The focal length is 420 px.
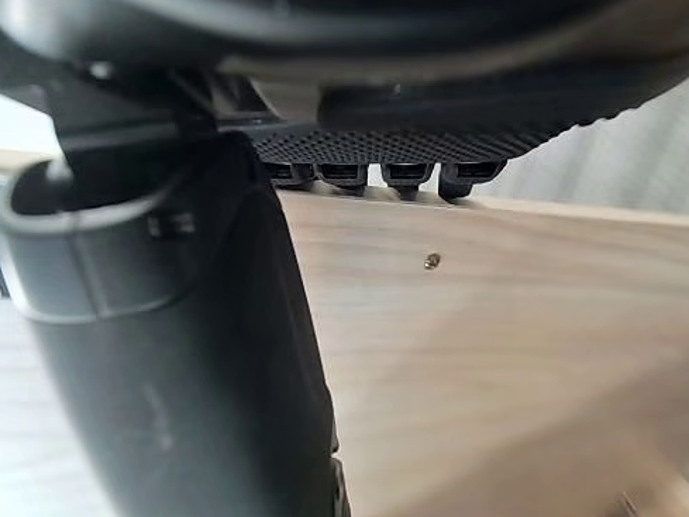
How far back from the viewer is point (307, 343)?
0.071 metres

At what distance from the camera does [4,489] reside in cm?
16.7

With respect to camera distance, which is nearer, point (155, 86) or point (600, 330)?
point (155, 86)

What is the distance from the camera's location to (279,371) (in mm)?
62

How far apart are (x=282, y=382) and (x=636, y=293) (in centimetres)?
21.5

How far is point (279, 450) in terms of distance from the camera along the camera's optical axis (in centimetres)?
6.3

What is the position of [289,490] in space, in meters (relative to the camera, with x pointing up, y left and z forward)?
(-0.037, 0.009, 0.066)

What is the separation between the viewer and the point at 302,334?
2.71 inches

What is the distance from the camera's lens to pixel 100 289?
4.8 centimetres

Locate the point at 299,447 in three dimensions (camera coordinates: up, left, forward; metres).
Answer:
(-0.030, 0.007, 0.066)

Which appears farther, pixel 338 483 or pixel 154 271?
pixel 338 483

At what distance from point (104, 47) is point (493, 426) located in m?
0.249

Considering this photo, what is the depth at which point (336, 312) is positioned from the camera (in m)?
0.157

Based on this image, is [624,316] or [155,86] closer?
[155,86]

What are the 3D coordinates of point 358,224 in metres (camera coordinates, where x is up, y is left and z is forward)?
(0.011, -0.005, 0.141)

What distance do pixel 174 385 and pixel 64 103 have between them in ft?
0.113

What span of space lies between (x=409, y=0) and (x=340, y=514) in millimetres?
85

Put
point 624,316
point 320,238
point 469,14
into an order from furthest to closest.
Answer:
1. point 624,316
2. point 320,238
3. point 469,14

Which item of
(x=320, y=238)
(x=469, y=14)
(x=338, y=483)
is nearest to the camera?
(x=469, y=14)

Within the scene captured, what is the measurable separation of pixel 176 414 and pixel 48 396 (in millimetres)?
126

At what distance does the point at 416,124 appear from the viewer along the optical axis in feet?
0.211

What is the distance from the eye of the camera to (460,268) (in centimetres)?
16.5

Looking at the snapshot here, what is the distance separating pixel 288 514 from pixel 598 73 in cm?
7.9
